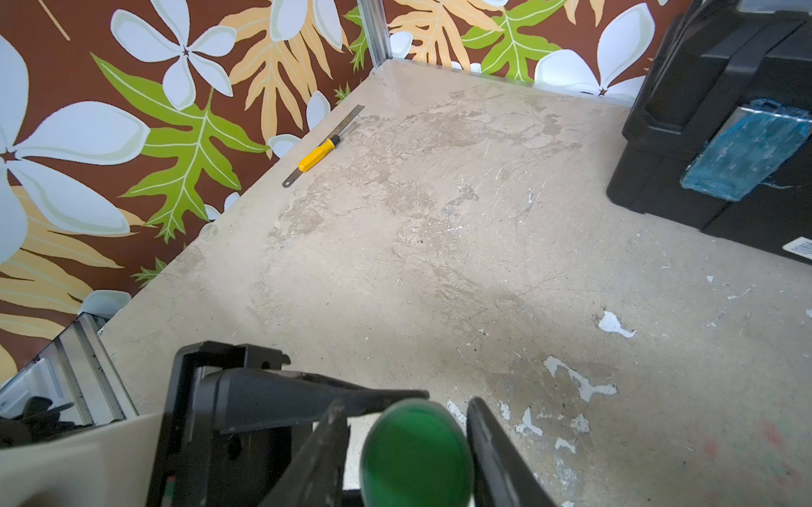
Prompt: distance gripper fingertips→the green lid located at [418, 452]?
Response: 14 millimetres

